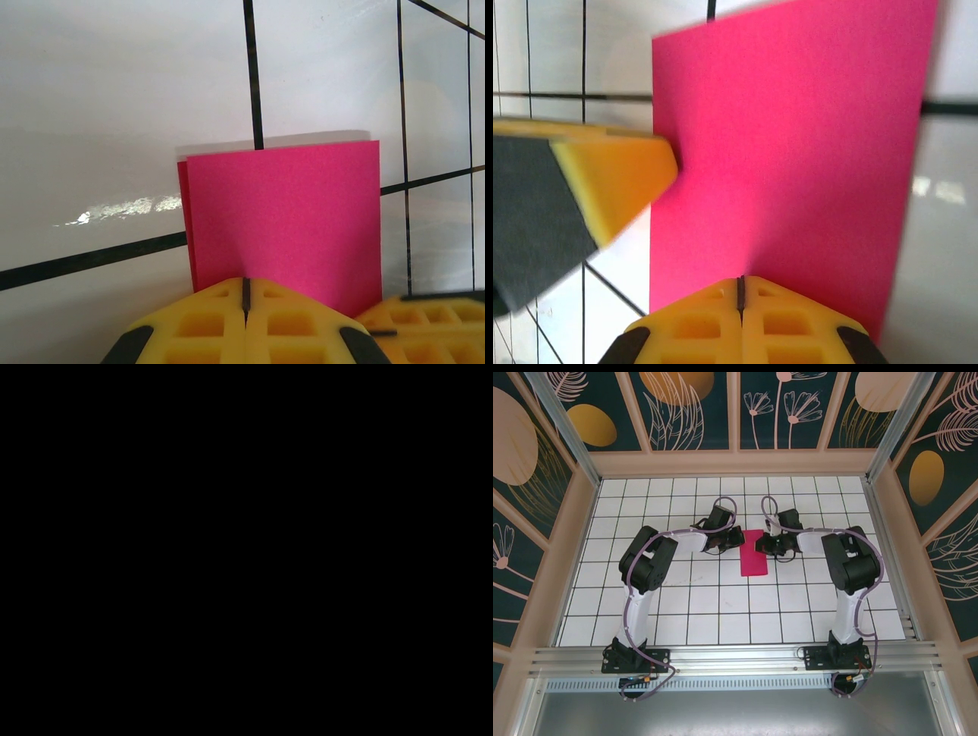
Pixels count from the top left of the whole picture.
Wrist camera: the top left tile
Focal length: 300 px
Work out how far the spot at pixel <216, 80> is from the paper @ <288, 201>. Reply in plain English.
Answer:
Between the spot at pixel <216, 80> and the paper @ <288, 201>, the distance is 4.7 centimetres.
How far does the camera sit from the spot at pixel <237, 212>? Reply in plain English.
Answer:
The spot at pixel <237, 212> has a depth from the camera of 9.4 centimetres.
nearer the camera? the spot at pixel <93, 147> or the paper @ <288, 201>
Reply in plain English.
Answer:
Looking at the spot at pixel <93, 147> and the paper @ <288, 201>, what sits nearer the lens is the spot at pixel <93, 147>.
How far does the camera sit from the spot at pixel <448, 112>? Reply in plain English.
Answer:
The distance between the lens and the spot at pixel <448, 112> is 19.2 centimetres.
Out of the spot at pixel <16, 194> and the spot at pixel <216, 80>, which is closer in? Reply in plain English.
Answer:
Weighing the spot at pixel <16, 194> against the spot at pixel <216, 80> for camera distance, the nearer is the spot at pixel <16, 194>.
